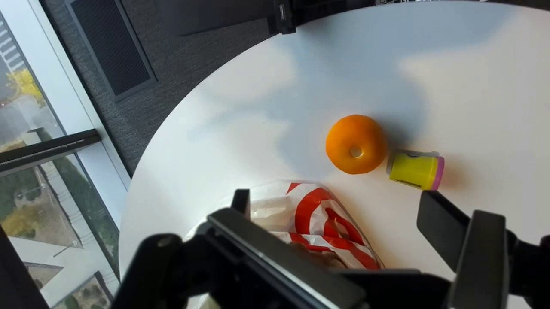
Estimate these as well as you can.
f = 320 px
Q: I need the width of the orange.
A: 73 mm
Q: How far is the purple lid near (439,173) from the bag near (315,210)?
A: 154 mm
